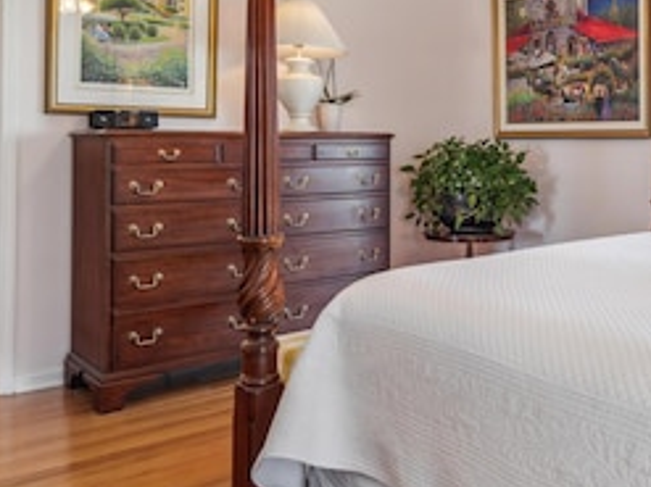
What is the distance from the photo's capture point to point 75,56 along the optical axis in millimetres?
3712

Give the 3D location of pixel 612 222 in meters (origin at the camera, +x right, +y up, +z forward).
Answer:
(1.53, 0.10, 3.96)

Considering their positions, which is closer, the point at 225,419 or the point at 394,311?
the point at 394,311

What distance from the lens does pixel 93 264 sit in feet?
11.8

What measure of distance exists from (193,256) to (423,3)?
2128 millimetres

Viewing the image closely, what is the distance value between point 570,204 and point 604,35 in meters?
0.97

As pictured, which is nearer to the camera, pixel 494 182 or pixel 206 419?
pixel 206 419

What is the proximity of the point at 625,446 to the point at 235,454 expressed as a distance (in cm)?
109

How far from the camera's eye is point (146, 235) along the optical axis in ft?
11.4

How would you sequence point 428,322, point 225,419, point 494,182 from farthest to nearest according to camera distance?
point 494,182, point 225,419, point 428,322

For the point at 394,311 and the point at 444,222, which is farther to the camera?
the point at 444,222

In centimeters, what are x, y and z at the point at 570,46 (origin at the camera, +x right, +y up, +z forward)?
(135, 109, 405)

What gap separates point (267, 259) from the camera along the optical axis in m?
1.84

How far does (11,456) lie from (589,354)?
8.01 ft

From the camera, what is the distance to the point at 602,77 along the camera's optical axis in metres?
3.89

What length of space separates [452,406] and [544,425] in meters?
0.22

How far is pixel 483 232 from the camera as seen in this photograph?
4.12 meters

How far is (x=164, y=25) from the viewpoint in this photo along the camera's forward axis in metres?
3.87

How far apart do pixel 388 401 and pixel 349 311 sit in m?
0.23

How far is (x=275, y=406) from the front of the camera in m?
1.90

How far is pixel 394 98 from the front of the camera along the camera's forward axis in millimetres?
4598

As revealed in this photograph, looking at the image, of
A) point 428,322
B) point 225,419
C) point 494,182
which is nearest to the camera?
point 428,322

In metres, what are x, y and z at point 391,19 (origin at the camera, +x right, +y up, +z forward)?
(0.39, 1.33, 4.52)
